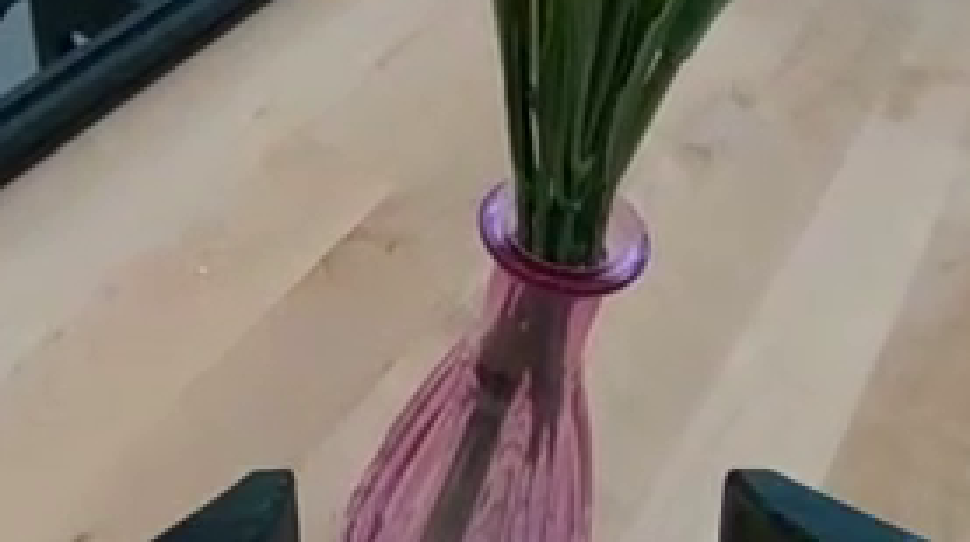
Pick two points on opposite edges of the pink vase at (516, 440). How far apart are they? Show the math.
Actual span: about 5.0 cm
Opposite edges: (399, 418), (594, 456)
Apparent span = sqrt((594 - 399)^2 + (456 - 418)^2) = 199 px
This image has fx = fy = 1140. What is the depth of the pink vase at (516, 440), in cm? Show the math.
Depth = focal length * actual span / apparent span = 1140 * 5.0 / 199 = 28.6 cm
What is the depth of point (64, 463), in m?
0.355
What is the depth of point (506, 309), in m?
0.247
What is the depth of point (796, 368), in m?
0.420
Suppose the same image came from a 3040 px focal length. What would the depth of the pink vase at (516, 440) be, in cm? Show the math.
Depth = focal length * actual span / apparent span = 3040 * 5.0 / 199 = 76.4 cm
